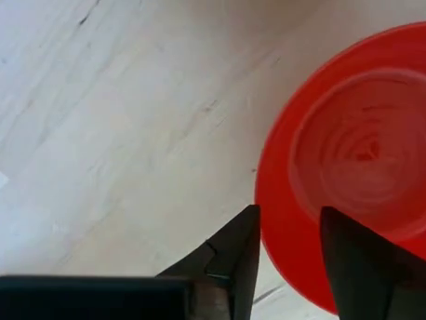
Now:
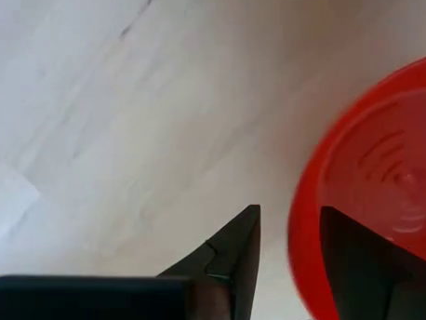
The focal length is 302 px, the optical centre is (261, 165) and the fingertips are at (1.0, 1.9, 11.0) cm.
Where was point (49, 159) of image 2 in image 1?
[15, 145]
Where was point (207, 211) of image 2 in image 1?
[174, 191]
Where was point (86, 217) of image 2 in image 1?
[56, 201]
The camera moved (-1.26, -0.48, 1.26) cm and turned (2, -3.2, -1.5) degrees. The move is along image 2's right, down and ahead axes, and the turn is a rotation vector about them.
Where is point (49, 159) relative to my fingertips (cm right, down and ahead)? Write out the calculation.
In image 1: (15, 145)
Lens distortion: small
Corrected for the turn = (15, 145) rotated by (-2, 3.2, 1.5) degrees = (43, 150)
Parallax in y = 150 - 159 = -9 px, too small to triangulate
Depth by eye ≈ 14.1 cm
Right of the camera = (x - centre x) * depth / focal length = (49 - 261) * 14.1 / 302 = -9.9 cm
Down from the camera = (y - centre y) * depth / focal length = (159 - 165) * 14.1 / 302 = -0.3 cm
From the fingertips = (right, down, depth) - fingertips = (-9.9, -0.3, 14.1) - (1.0, 1.9, 11.0) = (-10.9, -2.2, 3.1) cm
Is that point where the fingertips would close? no
